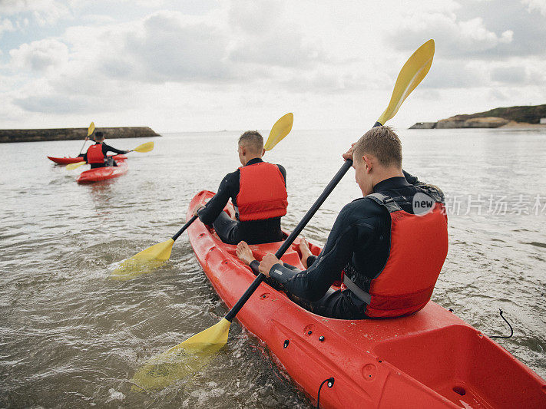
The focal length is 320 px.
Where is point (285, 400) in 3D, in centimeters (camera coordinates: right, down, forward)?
(9, 146, 241)

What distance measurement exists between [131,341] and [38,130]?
79564 mm

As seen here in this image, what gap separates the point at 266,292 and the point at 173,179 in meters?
11.7

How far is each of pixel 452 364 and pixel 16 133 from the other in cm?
8014

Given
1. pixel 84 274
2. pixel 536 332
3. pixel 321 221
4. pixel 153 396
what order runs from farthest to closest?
1. pixel 321 221
2. pixel 84 274
3. pixel 536 332
4. pixel 153 396

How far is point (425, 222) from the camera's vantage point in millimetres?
1843

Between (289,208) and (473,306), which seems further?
(289,208)

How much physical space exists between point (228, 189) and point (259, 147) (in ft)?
2.13

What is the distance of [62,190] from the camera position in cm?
1105

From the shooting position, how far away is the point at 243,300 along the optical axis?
2.89m

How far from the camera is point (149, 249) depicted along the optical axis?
5.10 meters

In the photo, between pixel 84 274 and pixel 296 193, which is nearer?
pixel 84 274

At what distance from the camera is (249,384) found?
102 inches

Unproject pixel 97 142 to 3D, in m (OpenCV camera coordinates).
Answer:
(-6.51, -2.31, 12.04)

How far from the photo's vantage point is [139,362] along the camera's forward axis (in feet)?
9.42

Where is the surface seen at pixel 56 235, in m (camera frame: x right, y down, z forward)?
(-4.20, 0.61, 6.29)

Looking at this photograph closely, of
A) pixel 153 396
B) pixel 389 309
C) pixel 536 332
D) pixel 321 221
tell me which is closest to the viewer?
pixel 389 309

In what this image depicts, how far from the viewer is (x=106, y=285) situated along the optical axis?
4.27m

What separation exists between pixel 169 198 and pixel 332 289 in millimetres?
8065

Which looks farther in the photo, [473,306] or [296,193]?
[296,193]

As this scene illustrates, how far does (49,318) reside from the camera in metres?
3.58

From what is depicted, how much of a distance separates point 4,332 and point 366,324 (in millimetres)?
3608

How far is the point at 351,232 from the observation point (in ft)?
6.00
